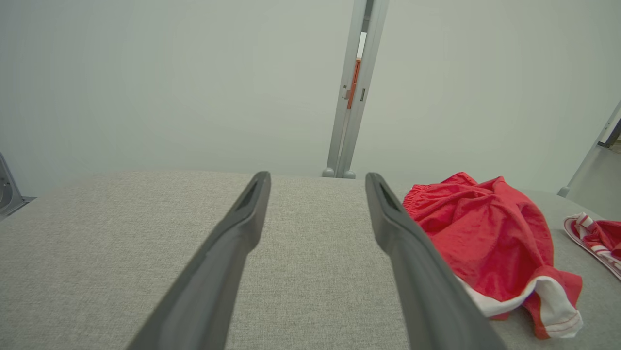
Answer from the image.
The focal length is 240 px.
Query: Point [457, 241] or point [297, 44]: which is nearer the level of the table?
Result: point [457, 241]
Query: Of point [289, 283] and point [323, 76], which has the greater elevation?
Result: point [323, 76]
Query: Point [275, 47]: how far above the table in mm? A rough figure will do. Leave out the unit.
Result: 203
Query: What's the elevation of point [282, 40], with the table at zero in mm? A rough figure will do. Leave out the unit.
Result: 221
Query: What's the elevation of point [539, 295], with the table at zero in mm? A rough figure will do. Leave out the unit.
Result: 37
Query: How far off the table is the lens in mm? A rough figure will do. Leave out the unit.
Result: 214
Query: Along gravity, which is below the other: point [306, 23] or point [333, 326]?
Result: point [333, 326]
